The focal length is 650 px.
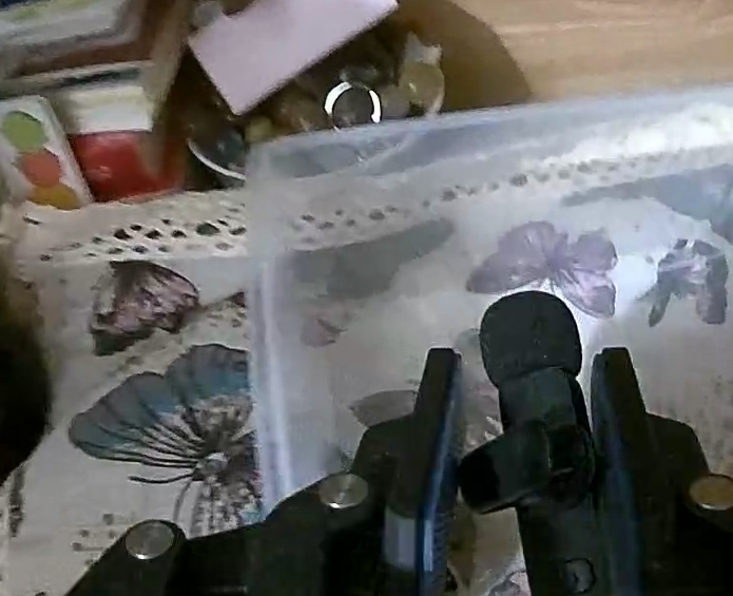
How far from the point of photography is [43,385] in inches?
8.83

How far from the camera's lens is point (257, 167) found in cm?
17.6

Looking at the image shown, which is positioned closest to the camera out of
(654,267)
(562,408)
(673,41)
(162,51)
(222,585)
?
(222,585)

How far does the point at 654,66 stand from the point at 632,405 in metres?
0.29

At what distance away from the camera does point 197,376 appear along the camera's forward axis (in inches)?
8.42

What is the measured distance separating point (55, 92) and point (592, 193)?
0.21 metres

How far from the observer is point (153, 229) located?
0.22 m

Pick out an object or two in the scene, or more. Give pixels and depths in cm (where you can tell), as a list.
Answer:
- butterfly cloth (153, 431): 20.2 cm
- small black clip-on microphone (548, 453): 9.7 cm
- clear plastic bin (280, 210)

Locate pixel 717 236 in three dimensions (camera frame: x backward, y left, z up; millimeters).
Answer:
(-234, -141, 23)

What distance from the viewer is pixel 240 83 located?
0.732ft

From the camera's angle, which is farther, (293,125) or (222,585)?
(293,125)

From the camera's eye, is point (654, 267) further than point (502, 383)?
Yes

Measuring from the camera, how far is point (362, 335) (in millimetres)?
226

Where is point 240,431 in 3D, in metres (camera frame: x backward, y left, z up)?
(-0.203, 0.041, -0.043)

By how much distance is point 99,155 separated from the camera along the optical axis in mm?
205

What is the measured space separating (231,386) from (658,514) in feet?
0.53

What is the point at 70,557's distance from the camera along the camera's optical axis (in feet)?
0.60

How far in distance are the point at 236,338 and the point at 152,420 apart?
0.139ft
